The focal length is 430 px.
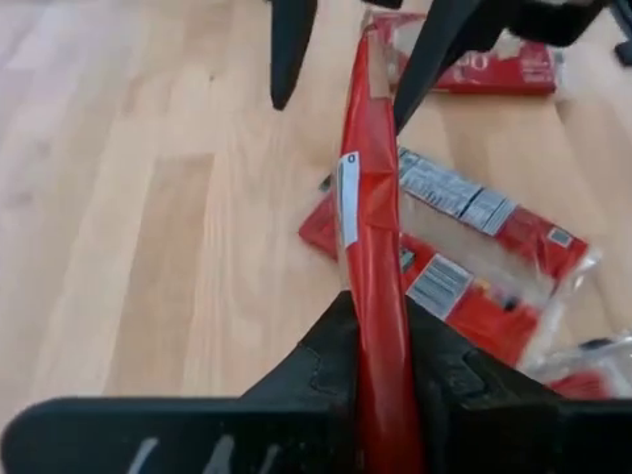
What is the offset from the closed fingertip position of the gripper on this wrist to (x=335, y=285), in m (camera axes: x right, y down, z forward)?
(-0.002, 0.012, 0.172)

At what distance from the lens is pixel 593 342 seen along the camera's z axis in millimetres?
242

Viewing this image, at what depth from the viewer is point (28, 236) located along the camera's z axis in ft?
1.058

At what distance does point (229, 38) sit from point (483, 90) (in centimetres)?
25.2

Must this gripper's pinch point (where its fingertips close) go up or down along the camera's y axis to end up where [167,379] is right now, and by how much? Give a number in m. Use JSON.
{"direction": "down", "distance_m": 0.066}

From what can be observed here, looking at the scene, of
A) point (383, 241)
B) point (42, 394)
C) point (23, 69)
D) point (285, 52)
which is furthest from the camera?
point (23, 69)

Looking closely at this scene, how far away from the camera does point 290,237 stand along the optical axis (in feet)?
0.995

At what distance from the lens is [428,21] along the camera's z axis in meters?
0.156

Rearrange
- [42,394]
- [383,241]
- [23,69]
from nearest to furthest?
[383,241], [42,394], [23,69]

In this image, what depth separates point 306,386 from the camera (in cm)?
6.0

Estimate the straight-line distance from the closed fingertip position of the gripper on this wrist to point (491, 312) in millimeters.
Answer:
168

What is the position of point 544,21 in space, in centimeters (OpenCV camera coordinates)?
(10.1, -9.5, 18.3)

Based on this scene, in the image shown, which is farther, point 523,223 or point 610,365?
point 523,223

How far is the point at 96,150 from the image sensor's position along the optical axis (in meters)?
0.363

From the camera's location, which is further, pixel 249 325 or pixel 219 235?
pixel 219 235

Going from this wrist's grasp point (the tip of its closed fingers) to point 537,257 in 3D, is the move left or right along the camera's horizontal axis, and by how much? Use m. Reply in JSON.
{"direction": "right", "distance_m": 0.126}

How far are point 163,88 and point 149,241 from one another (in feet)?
0.544

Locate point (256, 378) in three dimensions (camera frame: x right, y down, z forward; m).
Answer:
(-0.036, 0.084, 0.254)

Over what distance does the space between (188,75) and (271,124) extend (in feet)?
0.353

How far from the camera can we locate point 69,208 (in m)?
0.333

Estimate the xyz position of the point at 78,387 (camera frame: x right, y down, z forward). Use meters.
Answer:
(-0.143, 0.091, 0.260)

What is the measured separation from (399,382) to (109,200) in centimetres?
31.6

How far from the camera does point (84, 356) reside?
0.270 meters

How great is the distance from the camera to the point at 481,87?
0.355 m

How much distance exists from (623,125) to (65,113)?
477 millimetres

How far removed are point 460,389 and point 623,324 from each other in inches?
10.03
